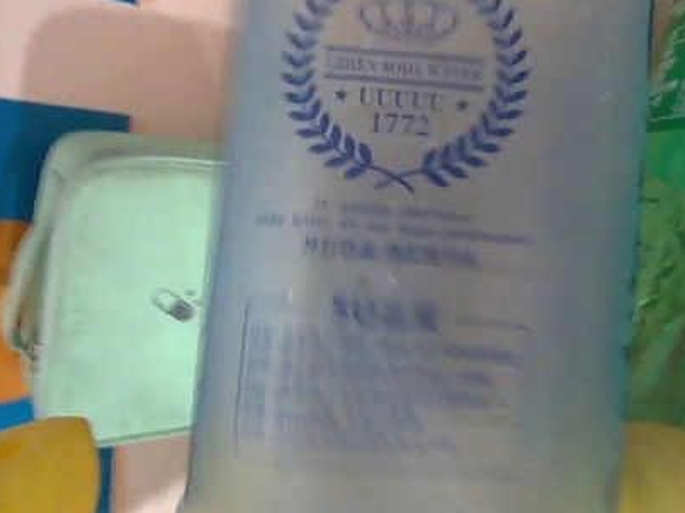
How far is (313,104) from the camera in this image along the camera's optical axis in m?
0.078

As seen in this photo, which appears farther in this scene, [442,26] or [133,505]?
[133,505]

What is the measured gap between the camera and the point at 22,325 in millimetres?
534

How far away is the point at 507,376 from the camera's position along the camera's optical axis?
0.079 m

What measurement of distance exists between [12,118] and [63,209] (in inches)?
5.65

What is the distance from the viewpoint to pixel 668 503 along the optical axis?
0.080 meters

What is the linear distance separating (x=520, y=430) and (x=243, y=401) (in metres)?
0.033

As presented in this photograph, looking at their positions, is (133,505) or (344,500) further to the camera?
(133,505)

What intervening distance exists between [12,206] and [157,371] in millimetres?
193

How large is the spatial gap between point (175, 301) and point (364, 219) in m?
0.515

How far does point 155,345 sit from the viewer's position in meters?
0.573

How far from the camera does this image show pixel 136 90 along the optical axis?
64.9 cm

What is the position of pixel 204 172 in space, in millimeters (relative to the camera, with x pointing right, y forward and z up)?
(-111, 538, 68)

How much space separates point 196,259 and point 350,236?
1.649ft

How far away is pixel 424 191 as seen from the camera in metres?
0.077

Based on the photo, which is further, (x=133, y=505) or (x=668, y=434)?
(x=133, y=505)

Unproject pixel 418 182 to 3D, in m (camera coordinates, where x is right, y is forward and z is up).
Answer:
(0.009, 0.077, 0.009)

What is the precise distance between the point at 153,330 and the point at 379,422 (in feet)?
1.699

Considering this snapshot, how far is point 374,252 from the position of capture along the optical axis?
3.06 inches

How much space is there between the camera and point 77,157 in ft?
1.681

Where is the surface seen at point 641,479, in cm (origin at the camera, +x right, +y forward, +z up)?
(3.8, 8.6, -2.8)
